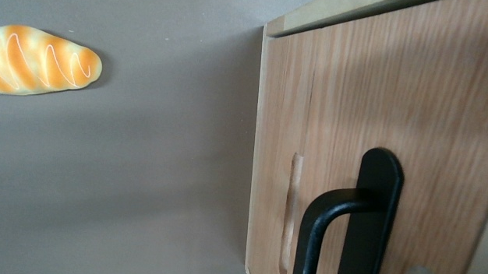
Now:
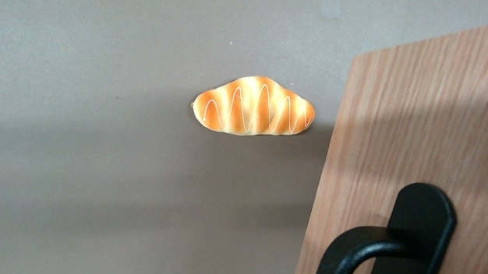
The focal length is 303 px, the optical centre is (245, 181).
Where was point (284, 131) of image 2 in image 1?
[66, 85]
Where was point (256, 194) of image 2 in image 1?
[72, 156]
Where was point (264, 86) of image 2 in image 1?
[13, 36]
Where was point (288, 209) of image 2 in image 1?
[114, 168]
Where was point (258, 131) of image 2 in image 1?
[30, 88]
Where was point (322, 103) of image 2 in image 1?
[115, 49]
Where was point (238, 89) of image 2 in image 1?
out of view
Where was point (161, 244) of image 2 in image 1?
out of view
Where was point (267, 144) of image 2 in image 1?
[66, 102]
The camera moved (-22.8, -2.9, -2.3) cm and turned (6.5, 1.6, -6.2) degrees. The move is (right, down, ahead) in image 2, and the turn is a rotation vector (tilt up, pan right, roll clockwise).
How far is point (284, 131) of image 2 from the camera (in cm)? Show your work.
Same point in image 1: (66, 85)
Lens distortion: small
Corrected for the turn = (66, 85) rotated by (-6.5, -1.6, 6.2) degrees = (70, 102)
Disparity in x = 70 - 284 = -214 px
Pixels from centre = 70 - 245 = -175 px
Depth = (focal length × move right - pixels from centre × move ahead) / disparity = (303 × (-22.8) - (-175) × (-2.3)) / (-214) = (-6908.4 - 402.5) / (-214) = -7310.9 / (-214) = 34.2 cm
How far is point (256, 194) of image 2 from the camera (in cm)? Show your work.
Same point in image 1: (72, 156)
Lens distortion: small
Corrected for the turn = (72, 156) rotated by (-6.5, -1.6, 6.2) degrees = (64, 171)
Disparity in x = 64 - 256 = -192 px
Pixels from centre = 64 - 245 = -181 px
Depth = (focal length × move right - pixels from centre × move ahead) / disparity = (303 × (-22.8) - (-181) × (-2.3)) / (-192) = (-6908.4 - 416.3) / (-192) = -7324.7 / (-192) = 38.1 cm
